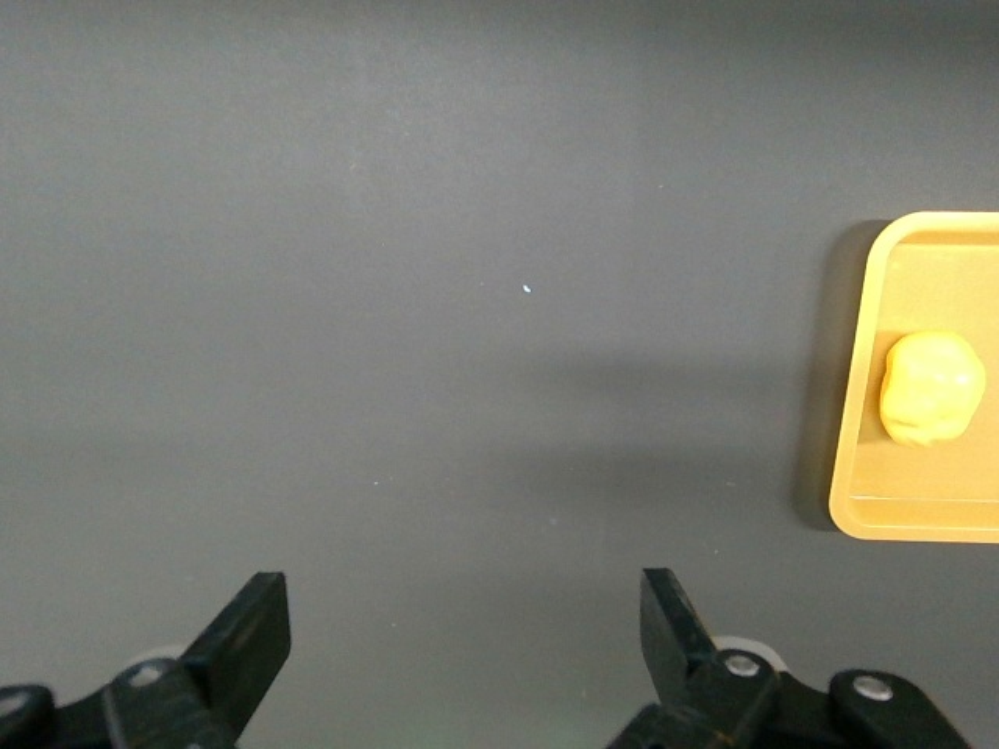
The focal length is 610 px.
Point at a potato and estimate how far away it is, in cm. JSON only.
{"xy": [929, 389], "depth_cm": 44.4}
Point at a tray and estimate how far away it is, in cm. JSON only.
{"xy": [871, 359], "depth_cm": 48.6}
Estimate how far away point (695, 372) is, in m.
0.497
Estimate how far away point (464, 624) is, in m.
0.568
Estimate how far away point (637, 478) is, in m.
0.523
